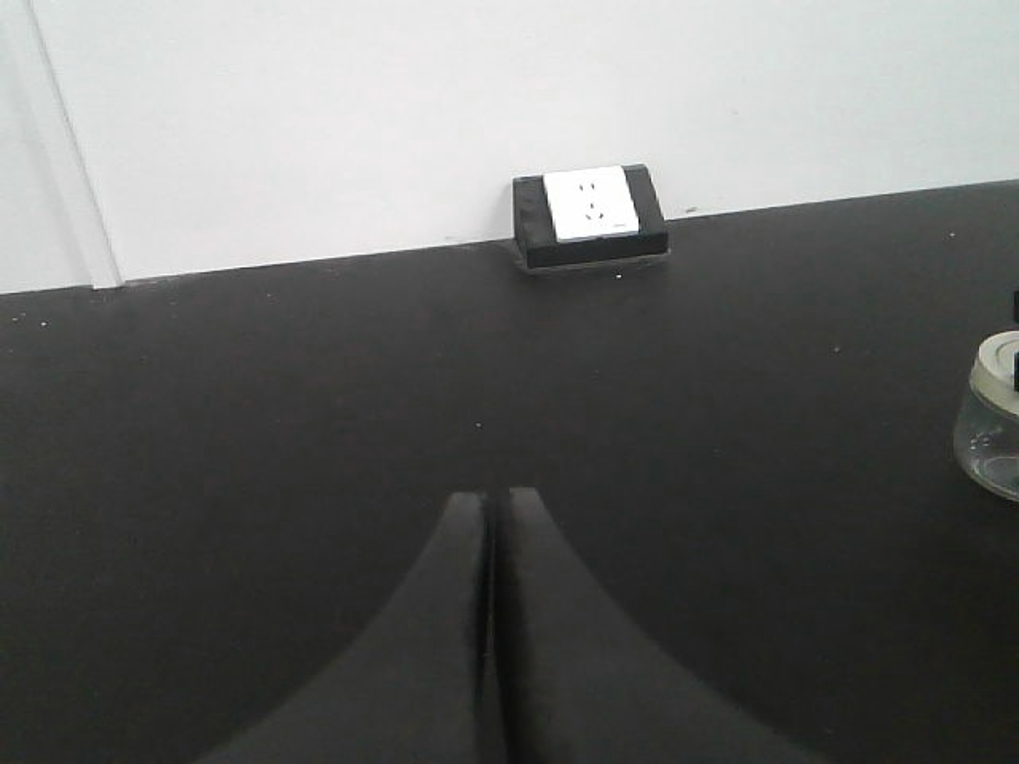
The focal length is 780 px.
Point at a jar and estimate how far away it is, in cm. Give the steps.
Position in the image: (991, 424)
Edge pixels: (986, 338), (986, 489)
Size in pixels = 489 - 338 = 151 px
Physical size ≈ 8.8 cm
Depth = focal length · physical size / size in pixels = 780 · 8.8 / 151 = 45.5 cm
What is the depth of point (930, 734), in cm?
34.1
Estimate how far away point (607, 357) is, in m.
0.633
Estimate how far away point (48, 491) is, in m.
0.525
